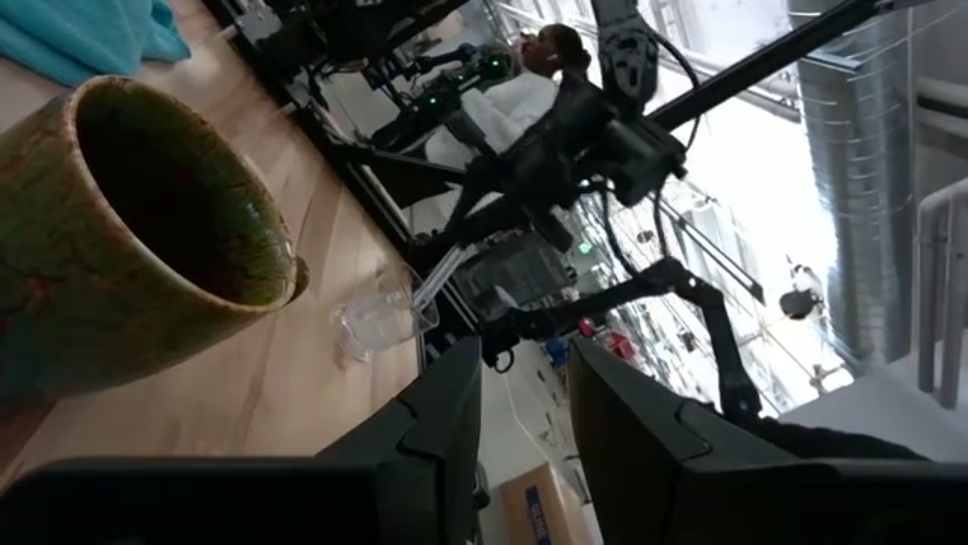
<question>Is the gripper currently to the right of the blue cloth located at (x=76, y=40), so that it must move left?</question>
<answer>Yes.</answer>
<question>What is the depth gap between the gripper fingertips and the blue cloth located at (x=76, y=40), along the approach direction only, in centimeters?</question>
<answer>Approx. 25.2 cm.</answer>
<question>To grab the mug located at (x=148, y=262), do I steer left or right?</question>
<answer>Left.</answer>
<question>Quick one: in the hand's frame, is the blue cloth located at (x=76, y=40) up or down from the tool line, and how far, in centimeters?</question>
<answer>Up by 9.2 cm.</answer>
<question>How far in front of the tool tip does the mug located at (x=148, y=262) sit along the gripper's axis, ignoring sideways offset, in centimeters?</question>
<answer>Approx. 4.2 cm.</answer>
